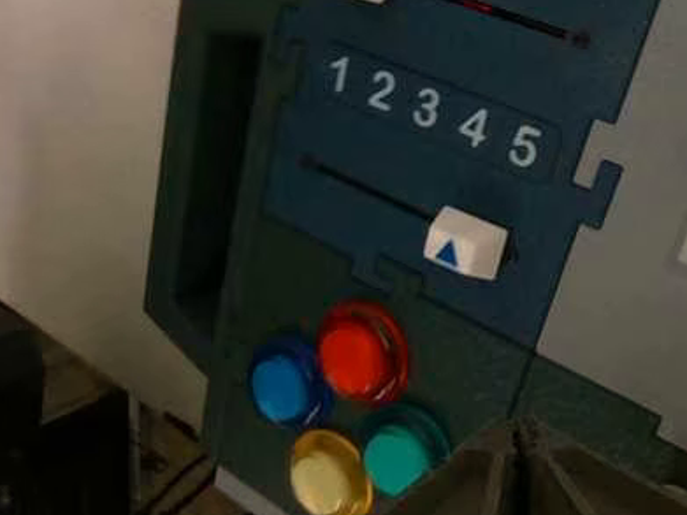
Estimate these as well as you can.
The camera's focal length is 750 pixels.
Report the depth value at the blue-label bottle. I'd need a view that shows the blue-label bottle, and this one doesn't.
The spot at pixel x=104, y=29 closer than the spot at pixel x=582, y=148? no
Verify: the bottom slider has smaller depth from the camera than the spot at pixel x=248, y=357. yes
